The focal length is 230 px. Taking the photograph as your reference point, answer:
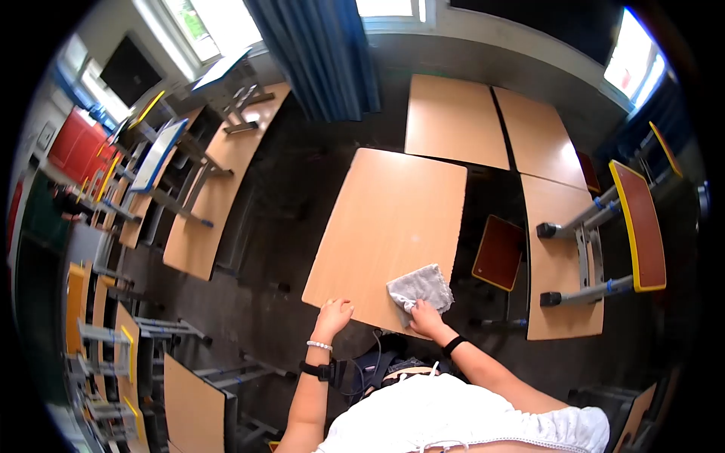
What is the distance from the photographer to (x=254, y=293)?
5.031ft

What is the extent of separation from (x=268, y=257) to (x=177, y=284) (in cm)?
102.0

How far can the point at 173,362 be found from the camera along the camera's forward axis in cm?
66.4

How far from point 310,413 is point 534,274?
79.1 cm

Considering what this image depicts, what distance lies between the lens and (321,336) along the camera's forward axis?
0.441m

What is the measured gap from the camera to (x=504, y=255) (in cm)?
94.9

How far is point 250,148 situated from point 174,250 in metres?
0.653

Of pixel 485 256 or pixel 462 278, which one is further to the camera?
pixel 462 278

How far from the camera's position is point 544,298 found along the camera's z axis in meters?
0.579

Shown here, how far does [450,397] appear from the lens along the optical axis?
0.849 feet

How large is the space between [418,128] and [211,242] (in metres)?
1.029

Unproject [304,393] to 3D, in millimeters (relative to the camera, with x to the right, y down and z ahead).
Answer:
(-105, 299, 375)

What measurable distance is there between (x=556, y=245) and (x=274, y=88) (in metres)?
1.662

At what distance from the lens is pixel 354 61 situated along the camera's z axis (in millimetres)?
958

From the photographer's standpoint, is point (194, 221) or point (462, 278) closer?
point (194, 221)

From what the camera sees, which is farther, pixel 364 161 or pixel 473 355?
pixel 364 161

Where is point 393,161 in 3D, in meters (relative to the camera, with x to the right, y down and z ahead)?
(0.136, -0.305, 0.854)

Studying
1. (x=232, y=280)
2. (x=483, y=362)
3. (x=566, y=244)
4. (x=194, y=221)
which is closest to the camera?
(x=483, y=362)

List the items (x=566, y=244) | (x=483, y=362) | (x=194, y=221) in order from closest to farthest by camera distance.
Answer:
1. (x=483, y=362)
2. (x=566, y=244)
3. (x=194, y=221)

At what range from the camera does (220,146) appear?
1072 millimetres

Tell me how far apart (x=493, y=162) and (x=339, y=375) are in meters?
0.924

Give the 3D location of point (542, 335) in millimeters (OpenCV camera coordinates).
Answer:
(651, 332, 577)

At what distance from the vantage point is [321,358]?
420 mm
